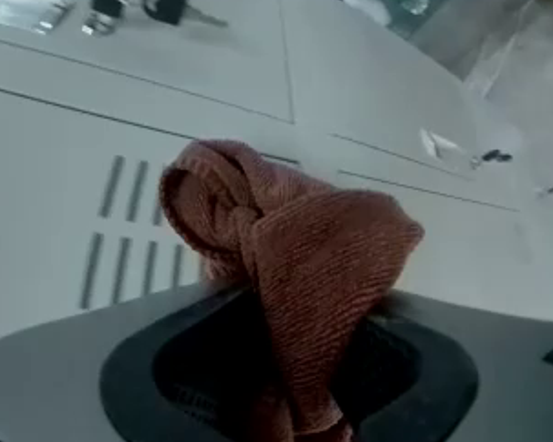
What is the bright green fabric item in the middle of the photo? It's reddish-brown, not green: a cloth.
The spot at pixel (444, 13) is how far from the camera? From the lens, the spot at pixel (444, 13) is about 675 millimetres away.
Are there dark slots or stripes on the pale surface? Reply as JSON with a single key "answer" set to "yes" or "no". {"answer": "yes"}
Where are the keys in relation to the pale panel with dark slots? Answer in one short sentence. The keys are on the pale surface, beyond the dark slots near the top left of the view.
